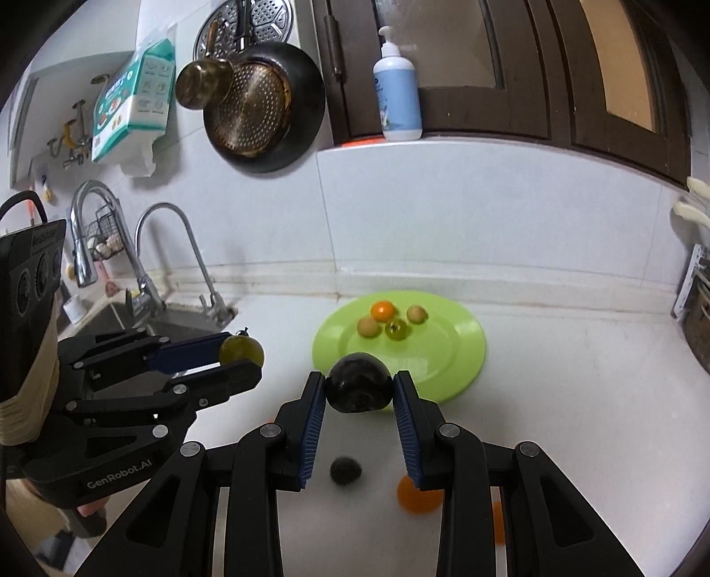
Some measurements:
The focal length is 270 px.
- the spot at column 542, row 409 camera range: 236 mm.
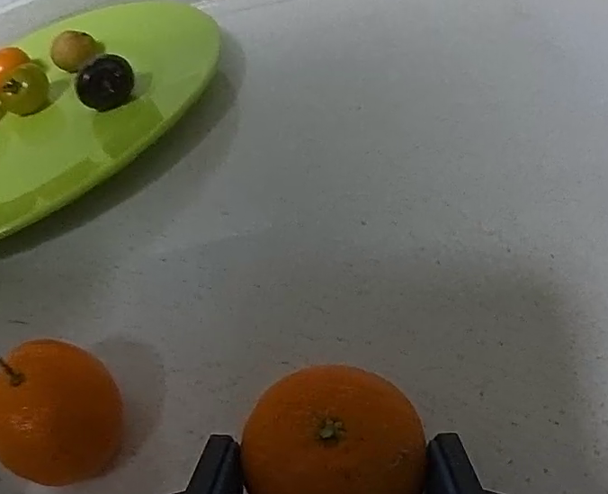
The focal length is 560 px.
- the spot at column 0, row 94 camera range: 273 mm.
